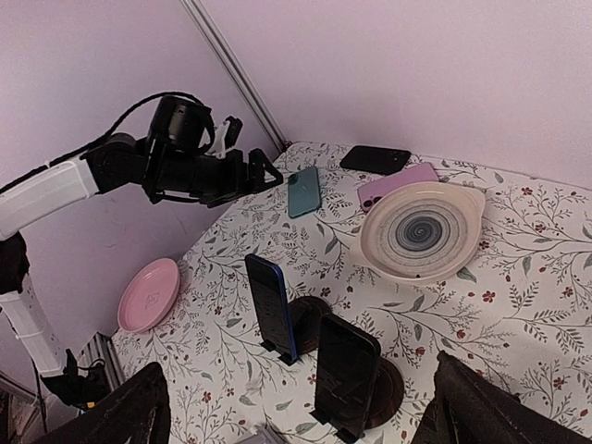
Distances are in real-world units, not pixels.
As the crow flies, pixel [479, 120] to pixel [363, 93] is 22.6 cm.
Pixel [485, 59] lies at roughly 34.1 cm from the camera.
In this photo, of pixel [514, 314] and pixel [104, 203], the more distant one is pixel [104, 203].
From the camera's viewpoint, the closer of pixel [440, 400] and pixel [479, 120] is pixel [440, 400].
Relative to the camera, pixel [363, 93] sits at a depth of 55.6 cm.
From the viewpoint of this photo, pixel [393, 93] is 50.8 cm away.
